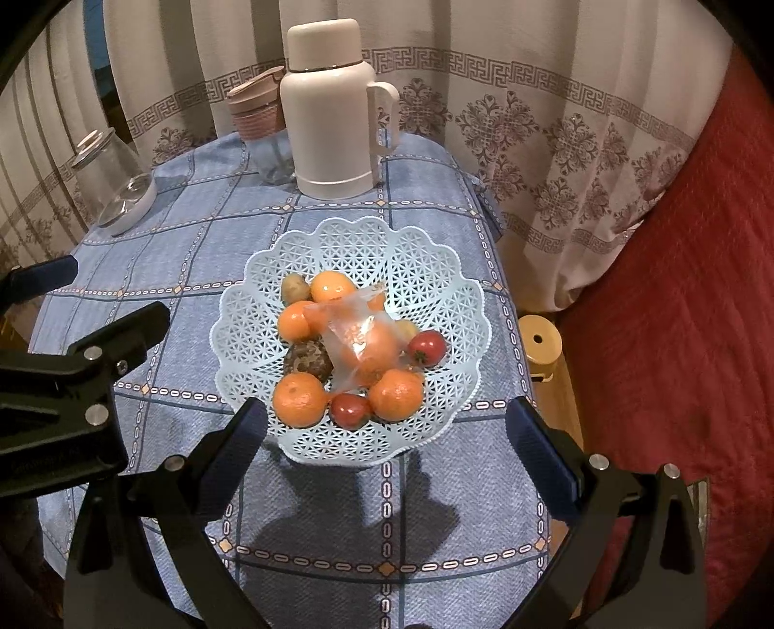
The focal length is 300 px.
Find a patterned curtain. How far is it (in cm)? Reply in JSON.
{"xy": [532, 121], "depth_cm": 48.1}
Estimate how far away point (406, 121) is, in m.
0.513
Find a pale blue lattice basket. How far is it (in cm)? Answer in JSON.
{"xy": [271, 271], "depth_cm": 26.4}
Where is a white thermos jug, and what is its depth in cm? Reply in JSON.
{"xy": [334, 116], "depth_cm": 28.6}
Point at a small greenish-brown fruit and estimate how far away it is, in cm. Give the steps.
Position in the image: (295, 288)
Edges: (280, 292), (309, 284)
Size in the image = sqrt((309 - 280)^2 + (292 - 284)^2) = 30 px
Physical size ≈ 2.7 cm
Depth = focal length * physical size / size in the image = 300 * 2.7 / 30 = 27.0 cm
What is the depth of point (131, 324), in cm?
8.2
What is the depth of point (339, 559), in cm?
16.3
